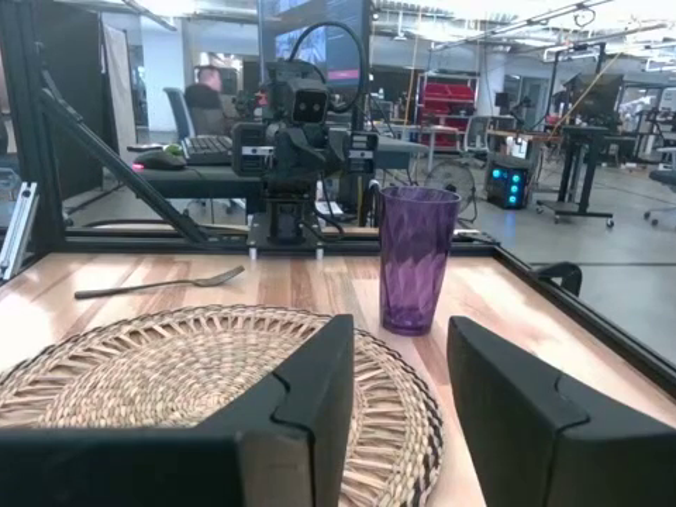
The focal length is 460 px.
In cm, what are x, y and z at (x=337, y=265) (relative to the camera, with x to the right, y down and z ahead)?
(0.0, 1.9, 72.8)

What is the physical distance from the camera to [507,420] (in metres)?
0.071

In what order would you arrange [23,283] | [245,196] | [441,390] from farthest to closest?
[245,196]
[23,283]
[441,390]

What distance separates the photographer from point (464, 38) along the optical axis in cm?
515.4

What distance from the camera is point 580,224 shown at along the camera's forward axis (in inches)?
186.59

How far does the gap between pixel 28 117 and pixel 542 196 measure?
5.410 metres

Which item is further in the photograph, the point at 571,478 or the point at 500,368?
the point at 500,368

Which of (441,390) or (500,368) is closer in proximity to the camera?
(500,368)

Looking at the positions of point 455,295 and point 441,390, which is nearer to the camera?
point 441,390

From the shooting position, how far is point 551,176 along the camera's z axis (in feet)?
17.680

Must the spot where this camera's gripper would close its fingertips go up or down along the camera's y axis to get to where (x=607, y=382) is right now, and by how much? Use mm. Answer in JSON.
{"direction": "down", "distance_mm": 107}

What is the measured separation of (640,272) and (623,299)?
71.0 centimetres

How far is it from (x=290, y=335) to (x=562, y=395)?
443mm

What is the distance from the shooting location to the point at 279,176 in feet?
1.873

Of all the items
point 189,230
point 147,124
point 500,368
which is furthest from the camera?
point 147,124

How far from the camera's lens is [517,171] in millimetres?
5010

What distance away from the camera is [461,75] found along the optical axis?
16.835 ft

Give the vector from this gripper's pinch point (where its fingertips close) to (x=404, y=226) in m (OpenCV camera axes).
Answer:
(0.055, -0.047, 0.362)

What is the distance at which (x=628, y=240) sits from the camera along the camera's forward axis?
4216 mm

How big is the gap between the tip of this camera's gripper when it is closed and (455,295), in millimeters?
542

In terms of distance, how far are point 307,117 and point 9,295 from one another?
0.427 metres

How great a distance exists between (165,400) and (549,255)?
384.2 centimetres

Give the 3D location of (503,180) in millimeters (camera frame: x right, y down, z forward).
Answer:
(1915, -838, 5139)

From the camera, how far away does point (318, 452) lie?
0.064 metres

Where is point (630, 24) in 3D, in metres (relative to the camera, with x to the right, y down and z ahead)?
(3.303, -2.587, 4.918)

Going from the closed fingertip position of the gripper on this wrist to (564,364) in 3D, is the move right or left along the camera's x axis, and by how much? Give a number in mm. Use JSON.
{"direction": "right", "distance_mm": 220}

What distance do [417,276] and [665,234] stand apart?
5.229 meters
